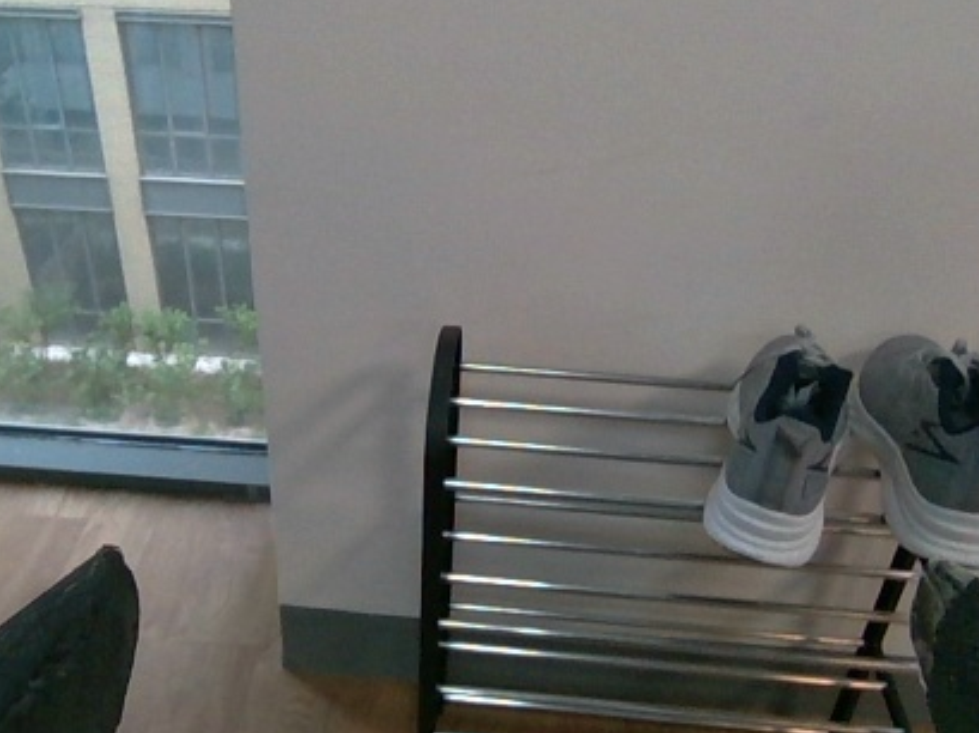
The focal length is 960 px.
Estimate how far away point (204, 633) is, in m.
1.18
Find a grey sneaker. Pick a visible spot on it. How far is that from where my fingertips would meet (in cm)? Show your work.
Where the fingertips would meet: pixel (513, 584), depth ≈ 10.2 cm
Grey sneaker: pixel (762, 513), depth ≈ 70.2 cm
Ahead = object depth - fingertip depth = 70.2 - 10.2 = 60.0 cm
Right of the fingertips ≈ 23.6 cm
Down from the fingertips ≈ 7.5 cm
Straight-line distance = sqrt(ahead^2 + right^2 + down^2) = sqrt(60.0^2 + 23.6^2 + 7.5^2) = 64.9 cm
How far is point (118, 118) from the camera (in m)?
1.21
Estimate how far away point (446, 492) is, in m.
0.79
